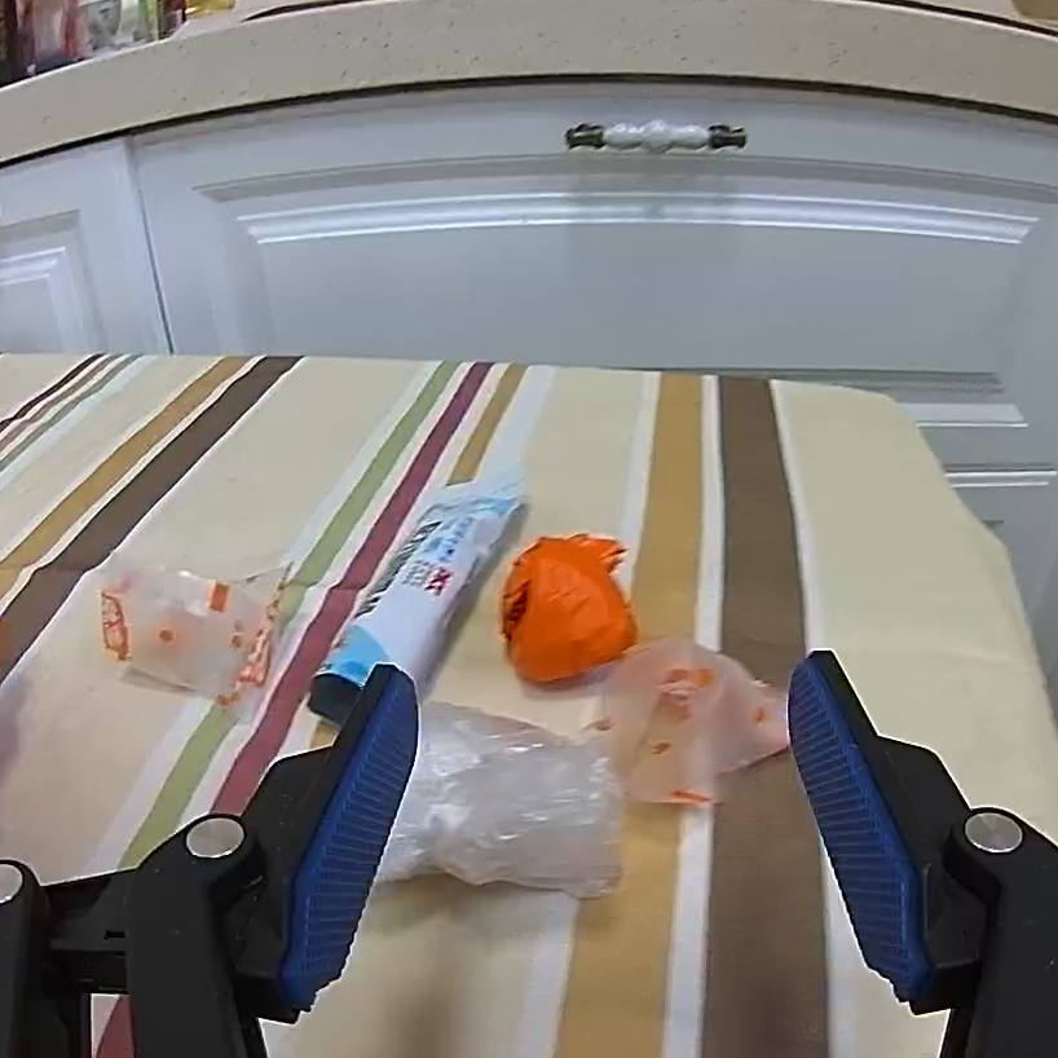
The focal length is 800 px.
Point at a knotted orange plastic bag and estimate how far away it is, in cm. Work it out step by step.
Pixel: (564, 603)
Endpoints: (554, 537), (576, 676)
Size in pixels = sqrt((576 - 554)**2 + (676 - 537)**2) = 141 px
Actual size ~ 4.1 cm
Depth = focal length * actual size / size in pixels = 800 * 4.1 / 141 = 23.3 cm
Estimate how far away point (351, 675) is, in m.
0.205
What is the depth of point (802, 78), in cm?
46.2
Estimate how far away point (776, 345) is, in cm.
58.7
